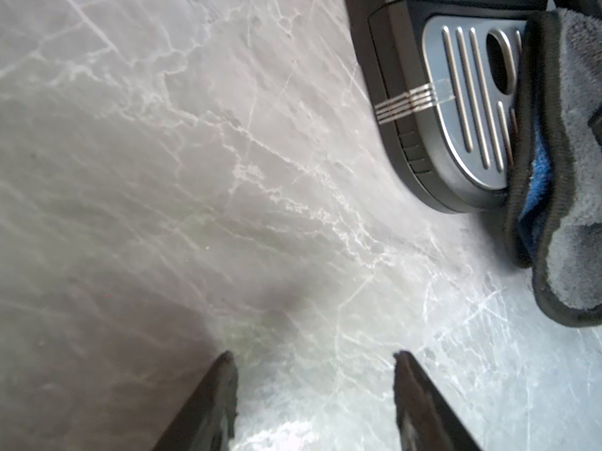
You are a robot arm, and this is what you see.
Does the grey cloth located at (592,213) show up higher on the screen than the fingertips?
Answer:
Yes.
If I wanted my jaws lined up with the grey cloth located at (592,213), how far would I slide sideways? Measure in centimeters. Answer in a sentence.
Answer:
For the fingers to line up with the grey cloth located at (592,213), the hand should shift 12.0 cm to the right.
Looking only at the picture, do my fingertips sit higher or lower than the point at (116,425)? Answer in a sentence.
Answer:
In the picture, the fingertips appear higher than the point at (116,425).
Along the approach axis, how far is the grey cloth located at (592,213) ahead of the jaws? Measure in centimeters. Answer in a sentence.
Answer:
The forward distance from the fingertips along the gripper's axis to the grey cloth located at (592,213) is 6.5 cm.
